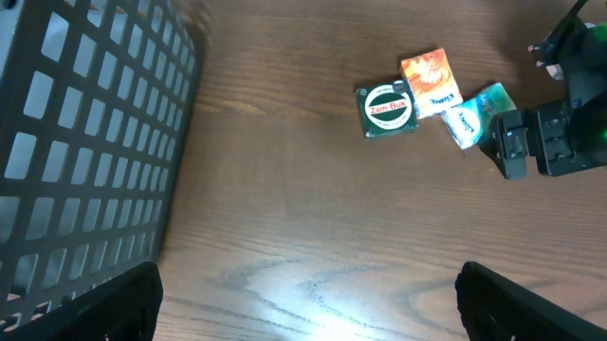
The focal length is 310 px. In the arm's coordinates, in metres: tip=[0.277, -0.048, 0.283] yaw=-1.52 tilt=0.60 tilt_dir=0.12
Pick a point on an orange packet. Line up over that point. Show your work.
Orange packet: at (427, 71)
Spot straight below the gripper: (315, 232)
Error right in the picture ≈ 0.134 m
Error up in the picture ≈ 0.195 m
Picture right, in the arm's axes = (cos(yaw), sin(yaw)) = (cos(-1.52), sin(-1.52)) = (0.051, -0.999)
Picture up, in the arm's axes = (-sin(yaw), cos(yaw)) = (0.999, 0.051)
Move = error right * picture right + error up * picture up = 0.134 * (0.051, -0.999) + 0.195 * (0.999, 0.051) = (0.202, -0.124) m
Goal = tip + move = (0.277, -0.048) + (0.202, -0.124) = (0.479, -0.172) m
Distance to move = sqrt(0.202^2 + (-0.124)^2) = 0.237 m
Lined up already (within 0.02 m)? 0.237 >= 0.02, so no
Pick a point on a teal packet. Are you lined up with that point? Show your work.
Teal packet: at (467, 118)
Spot straight below the gripper: (315, 232)
Error right in the picture ≈ 0.176 m
Error up in the picture ≈ 0.135 m
Picture right, in the arm's axes = (cos(yaw), sin(yaw)) = (cos(-1.52), sin(-1.52)) = (0.051, -0.999)
Picture up, in the arm's axes = (-sin(yaw), cos(yaw)) = (0.999, 0.051)
Move = error right * picture right + error up * picture up = 0.176 * (0.051, -0.999) + 0.135 * (0.999, 0.051) = (0.144, -0.169) m
Goal = tip + move = (0.277, -0.048) + (0.144, -0.169) = (0.421, -0.217) m
Distance to move = sqrt(0.144^2 + (-0.169)^2) = 0.222 m
Lined up (within 0.02 m)? 0.222 >= 0.02, so no
